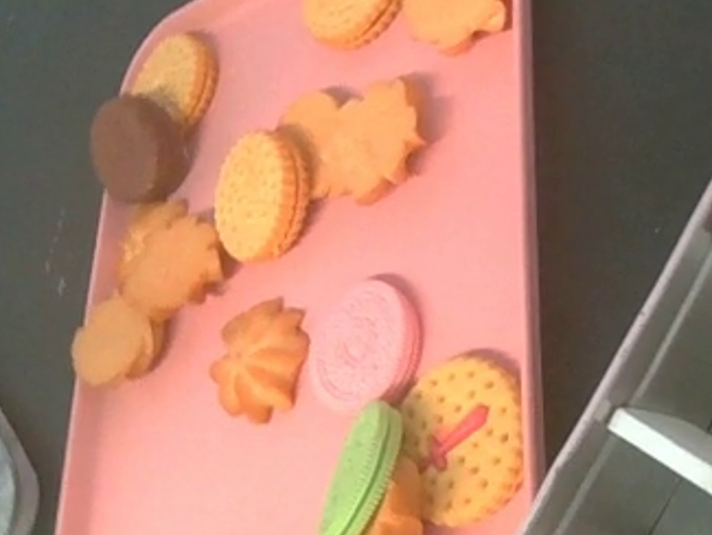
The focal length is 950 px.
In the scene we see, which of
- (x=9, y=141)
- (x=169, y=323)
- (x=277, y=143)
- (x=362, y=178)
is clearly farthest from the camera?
(x=9, y=141)

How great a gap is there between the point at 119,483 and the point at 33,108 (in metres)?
0.247

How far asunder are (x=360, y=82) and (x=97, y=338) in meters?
0.145

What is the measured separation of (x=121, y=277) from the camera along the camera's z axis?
0.411 m

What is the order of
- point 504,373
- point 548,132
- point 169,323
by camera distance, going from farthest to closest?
1. point 169,323
2. point 548,132
3. point 504,373

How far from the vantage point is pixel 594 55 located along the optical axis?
0.286 meters

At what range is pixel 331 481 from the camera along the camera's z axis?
0.948 ft

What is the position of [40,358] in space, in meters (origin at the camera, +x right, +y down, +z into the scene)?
(-0.137, 0.042, 0.466)

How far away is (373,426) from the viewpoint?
27.2 centimetres

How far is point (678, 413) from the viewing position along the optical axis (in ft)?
0.665

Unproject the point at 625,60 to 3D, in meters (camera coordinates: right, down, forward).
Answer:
(0.080, -0.062, 0.277)

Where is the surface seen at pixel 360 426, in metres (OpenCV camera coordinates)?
(0.002, 0.047, 0.286)

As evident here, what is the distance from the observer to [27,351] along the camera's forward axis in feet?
1.565

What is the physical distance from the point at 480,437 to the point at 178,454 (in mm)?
146

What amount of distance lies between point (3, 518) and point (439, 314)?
24.0 cm

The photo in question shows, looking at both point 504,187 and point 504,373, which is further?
point 504,187

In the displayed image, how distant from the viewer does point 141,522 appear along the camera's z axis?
0.371 metres

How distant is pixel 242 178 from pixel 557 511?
209 mm

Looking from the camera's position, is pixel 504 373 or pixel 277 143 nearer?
pixel 504 373

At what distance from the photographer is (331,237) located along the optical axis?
344 mm

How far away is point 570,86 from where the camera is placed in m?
0.289

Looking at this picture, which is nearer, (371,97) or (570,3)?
(570,3)

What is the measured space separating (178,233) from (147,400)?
0.066 metres
